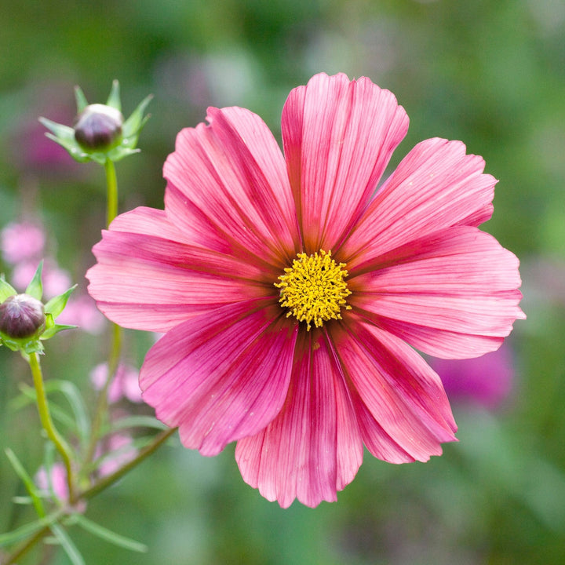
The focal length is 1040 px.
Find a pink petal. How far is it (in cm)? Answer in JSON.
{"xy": [165, 274], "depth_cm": 17.3}
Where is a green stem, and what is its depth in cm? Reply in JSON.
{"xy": [115, 328], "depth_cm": 18.9}
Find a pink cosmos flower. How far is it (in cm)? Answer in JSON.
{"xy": [310, 287], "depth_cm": 18.5}
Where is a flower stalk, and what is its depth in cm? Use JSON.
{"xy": [50, 424], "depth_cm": 17.4}
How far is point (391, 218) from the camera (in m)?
0.183
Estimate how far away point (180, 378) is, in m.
0.170
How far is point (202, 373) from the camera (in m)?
0.173
